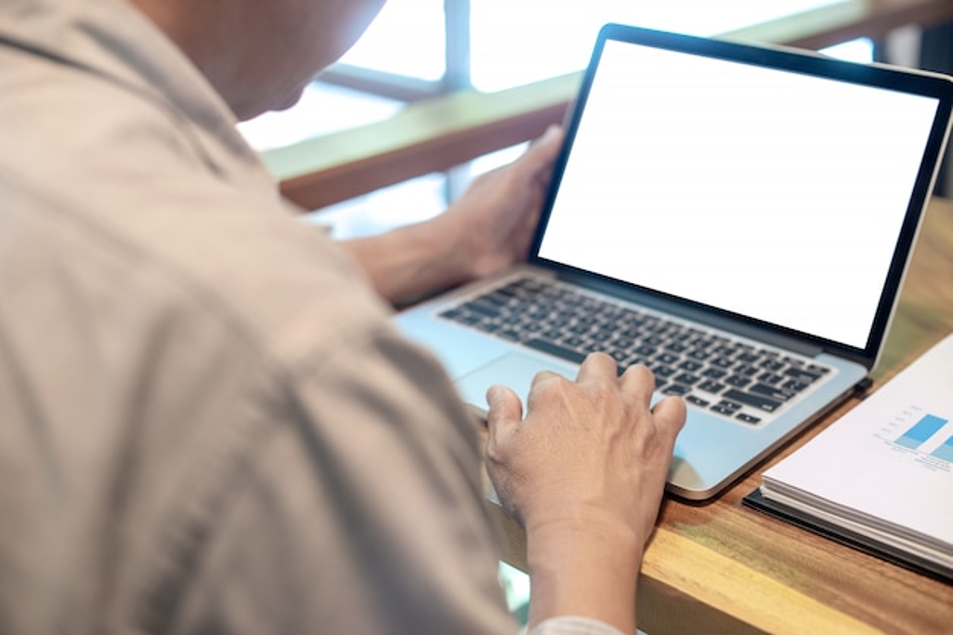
> Determine whether the blank white laptop screen is wider than 0.3 m.
no
> From where this photo was taken, how far away is the laptop keyboard (meters)?
1.18 m
> Could a parallel gripper set to 0.2 m close around the silver laptop body?
no
> how long the laptop keyboard is (meters)?
0.26 m
> What depth does the camera see the blank white laptop screen at (meters)?
1.22 m
> How long would a straight line from the silver laptop body at x=714, y=239 to the laptop trackpad at x=509, y=376 be (meters)?
0.19 m
